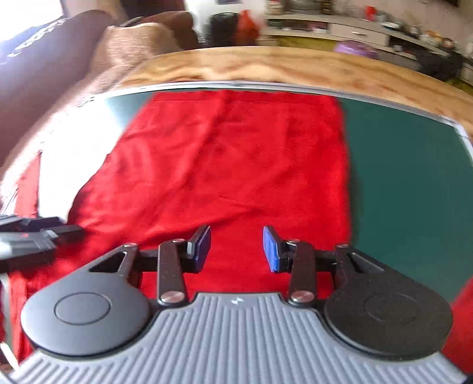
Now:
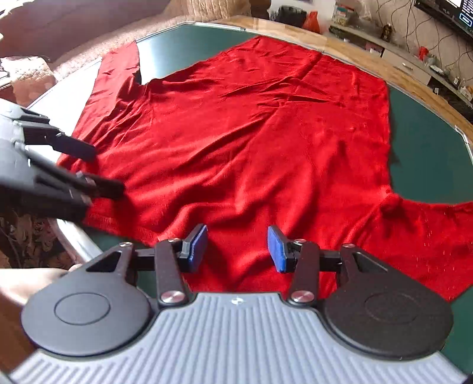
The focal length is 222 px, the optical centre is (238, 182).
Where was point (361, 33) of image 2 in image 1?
[299, 16]
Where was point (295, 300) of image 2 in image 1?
on the gripper
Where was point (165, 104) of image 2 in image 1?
hidden
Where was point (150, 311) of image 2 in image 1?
on the gripper
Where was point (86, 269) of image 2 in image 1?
on the gripper
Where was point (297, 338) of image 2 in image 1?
on the gripper
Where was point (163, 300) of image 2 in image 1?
on the gripper
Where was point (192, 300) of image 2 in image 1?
on the gripper
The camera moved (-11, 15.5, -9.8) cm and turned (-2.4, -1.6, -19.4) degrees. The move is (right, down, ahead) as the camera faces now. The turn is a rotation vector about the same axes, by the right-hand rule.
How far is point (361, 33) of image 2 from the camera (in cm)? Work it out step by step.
In image 1: (299, 16)
Lens distortion: too large to triangulate
Depth ≈ 133.3 cm
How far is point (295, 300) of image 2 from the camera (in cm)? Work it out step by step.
In image 1: it moves with the camera, so can't triangulate
Depth ≈ 5.6 cm
